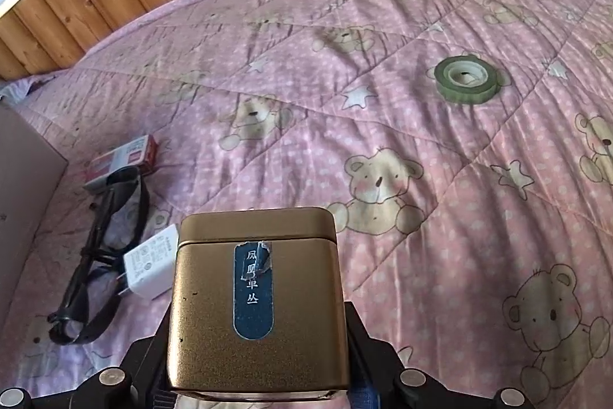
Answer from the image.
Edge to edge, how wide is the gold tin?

4.4 centimetres

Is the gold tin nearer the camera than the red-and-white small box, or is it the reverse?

the gold tin

